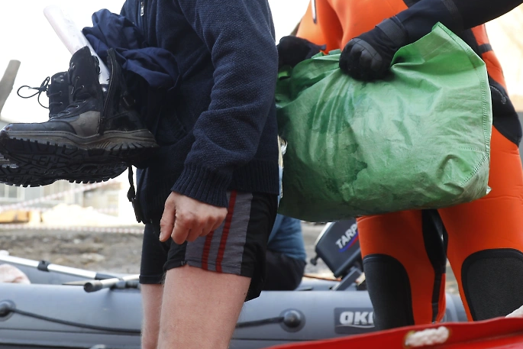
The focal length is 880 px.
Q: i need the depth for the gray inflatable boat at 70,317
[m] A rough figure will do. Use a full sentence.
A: From the viewpoint of this photo, the gray inflatable boat at 70,317 is 3.43 m away.
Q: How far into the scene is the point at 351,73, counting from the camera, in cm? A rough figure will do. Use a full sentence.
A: Relative to the camera, the point at 351,73 sits at a depth of 199 cm.
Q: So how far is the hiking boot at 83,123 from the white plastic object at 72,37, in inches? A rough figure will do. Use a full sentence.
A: The Euclidean distance from the hiking boot at 83,123 to the white plastic object at 72,37 measures 10 in.
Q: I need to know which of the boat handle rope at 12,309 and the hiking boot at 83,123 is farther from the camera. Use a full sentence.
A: Of the pair the boat handle rope at 12,309 and the hiking boot at 83,123, the one farther out is the boat handle rope.
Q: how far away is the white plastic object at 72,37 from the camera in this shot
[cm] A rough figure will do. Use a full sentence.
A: The camera is separated from the white plastic object at 72,37 by 202 cm.
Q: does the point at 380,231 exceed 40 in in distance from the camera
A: yes
